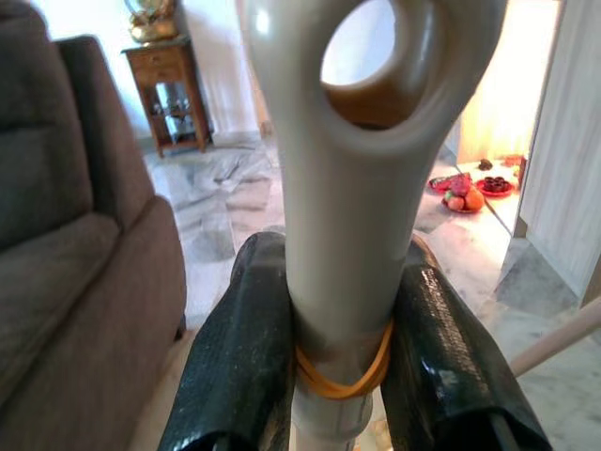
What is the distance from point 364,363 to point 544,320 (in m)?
1.222

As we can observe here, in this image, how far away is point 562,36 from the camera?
108.6cm

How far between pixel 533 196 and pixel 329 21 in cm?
142.3

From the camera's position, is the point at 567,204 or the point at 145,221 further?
the point at 567,204

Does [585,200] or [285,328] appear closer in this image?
[285,328]

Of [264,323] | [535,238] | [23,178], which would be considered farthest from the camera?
[535,238]

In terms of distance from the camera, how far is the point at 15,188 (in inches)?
29.40

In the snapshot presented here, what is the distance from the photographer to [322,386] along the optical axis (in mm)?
72

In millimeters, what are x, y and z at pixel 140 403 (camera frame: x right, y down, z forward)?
(-355, 390, 819)

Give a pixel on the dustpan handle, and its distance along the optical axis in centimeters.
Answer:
[362,169], 6.2 centimeters

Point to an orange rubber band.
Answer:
(341, 390)

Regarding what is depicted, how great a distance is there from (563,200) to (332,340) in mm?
1292

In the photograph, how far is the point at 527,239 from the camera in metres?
1.367

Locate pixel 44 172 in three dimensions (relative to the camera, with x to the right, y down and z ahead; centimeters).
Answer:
(-51.3, -9.8, 75.0)

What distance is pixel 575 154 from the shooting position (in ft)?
3.436

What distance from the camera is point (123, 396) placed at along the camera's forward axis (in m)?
0.758

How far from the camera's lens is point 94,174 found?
79.6 centimetres

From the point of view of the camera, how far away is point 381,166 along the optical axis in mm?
62
